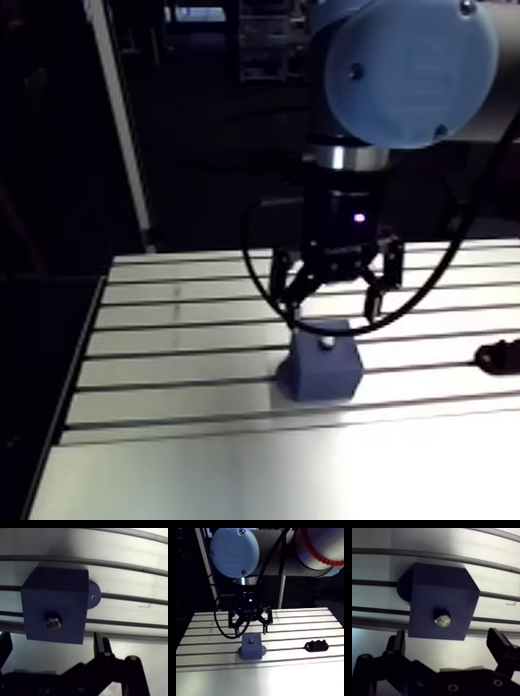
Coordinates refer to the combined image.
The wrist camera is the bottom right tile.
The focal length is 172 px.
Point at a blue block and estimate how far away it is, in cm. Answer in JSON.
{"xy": [441, 601], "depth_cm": 18.6}
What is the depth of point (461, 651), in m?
0.322
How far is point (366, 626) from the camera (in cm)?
29.0
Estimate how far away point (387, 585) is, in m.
0.256
